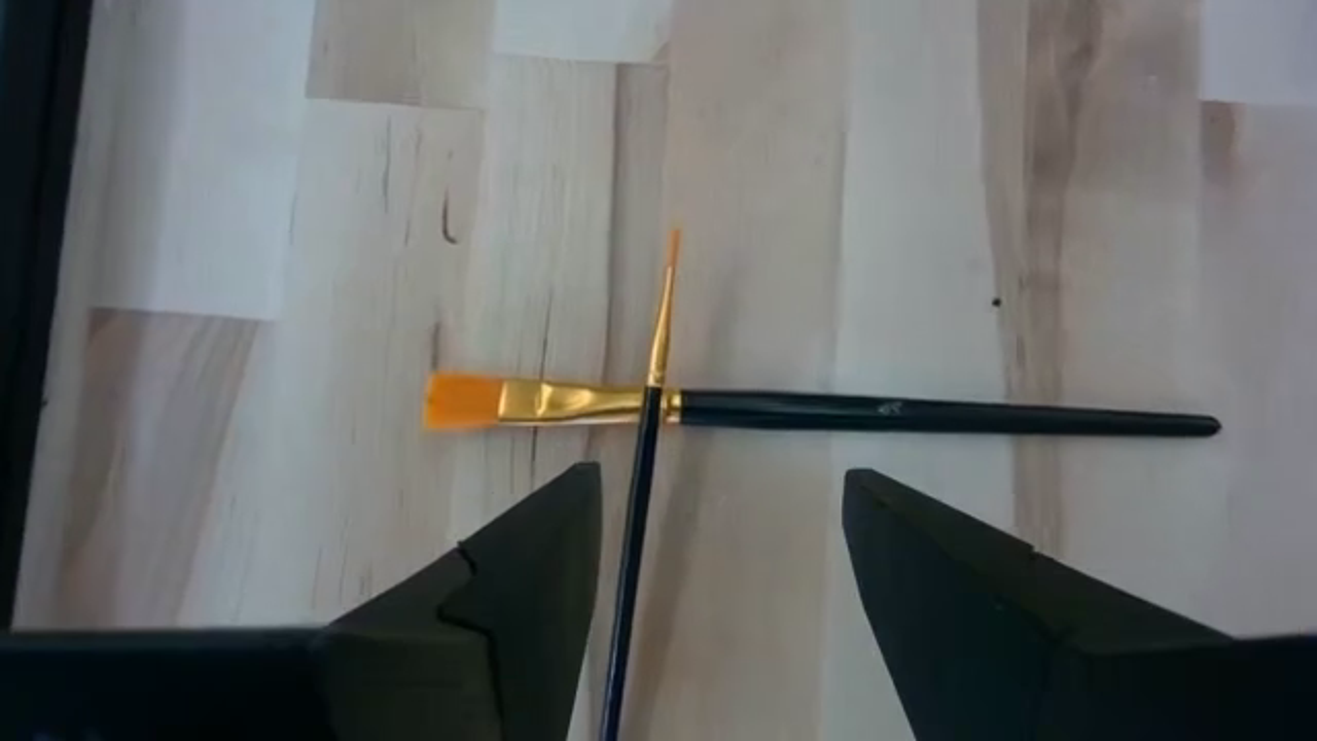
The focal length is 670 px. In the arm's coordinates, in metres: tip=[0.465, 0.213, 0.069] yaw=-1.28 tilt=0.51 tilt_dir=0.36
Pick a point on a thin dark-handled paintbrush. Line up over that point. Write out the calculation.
Thin dark-handled paintbrush: pixel (651, 398)
Going straight down, the gripper lands at: (717, 490)
Gap right in the picture ~ -0.015 m
Gap up in the picture ~ 0.020 m
Picture right, in the arm's axes = (cos(yaw), sin(yaw)) = (cos(-1.28), sin(-1.28)) = (0.287, -0.958)
Picture up, in the arm's axes = (-sin(yaw), cos(yaw)) = (0.958, 0.287)
Move = gap right * picture right + gap up * picture up = -0.015 * (0.287, -0.958) + 0.020 * (0.958, 0.287) = (0.015, 0.020) m
Goal = tip + move = (0.465, 0.213) + (0.015, 0.020) = (0.480, 0.233) m
Distance to move = sqrt(0.015**2 + 0.020**2) = 0.025 m
Lined up to begin with (within 0.02 m)? 0.025 >= 0.02, so no
